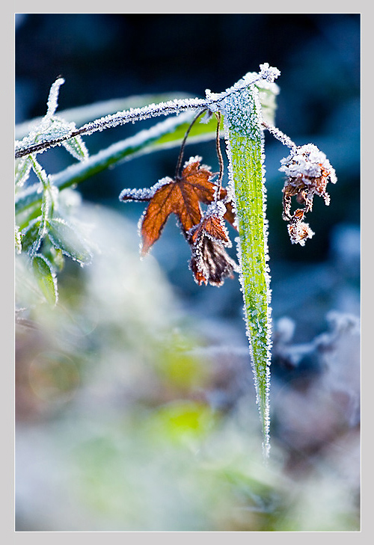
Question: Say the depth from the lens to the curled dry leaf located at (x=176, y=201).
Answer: ~7.2 inches

